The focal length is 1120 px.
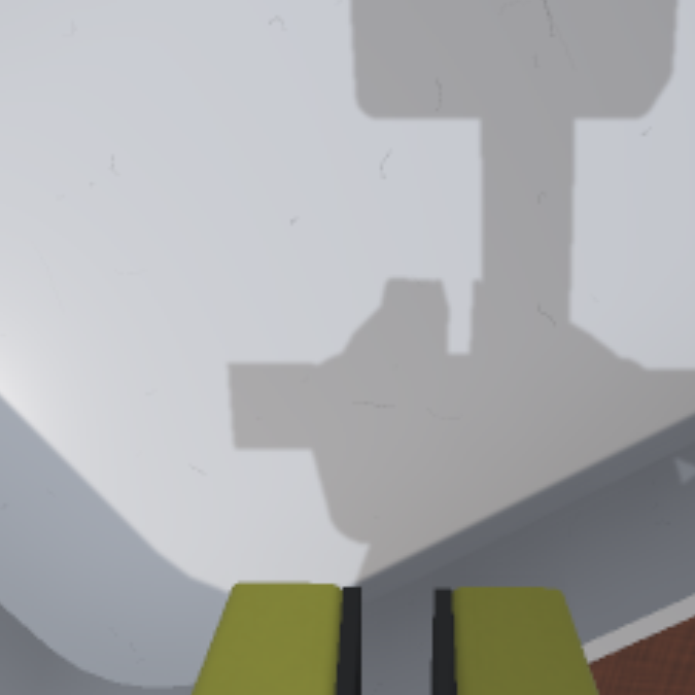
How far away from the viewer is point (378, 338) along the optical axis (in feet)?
0.70

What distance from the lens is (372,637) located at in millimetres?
241

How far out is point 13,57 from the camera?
0.19 meters

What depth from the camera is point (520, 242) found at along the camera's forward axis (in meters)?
0.20
